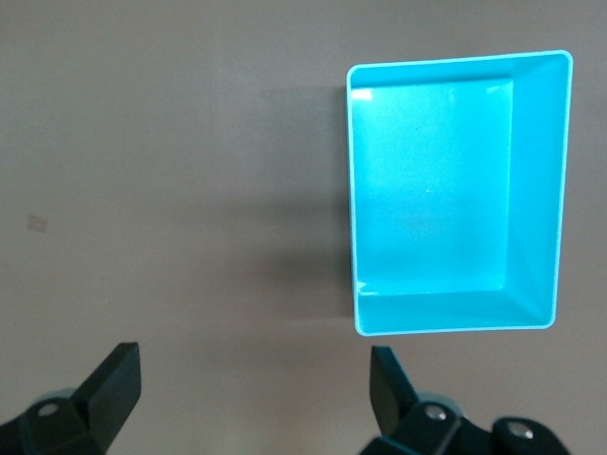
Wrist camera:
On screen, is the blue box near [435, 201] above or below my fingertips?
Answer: above
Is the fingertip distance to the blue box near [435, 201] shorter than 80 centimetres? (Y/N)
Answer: Y
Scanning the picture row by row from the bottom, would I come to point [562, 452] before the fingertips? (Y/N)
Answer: Y
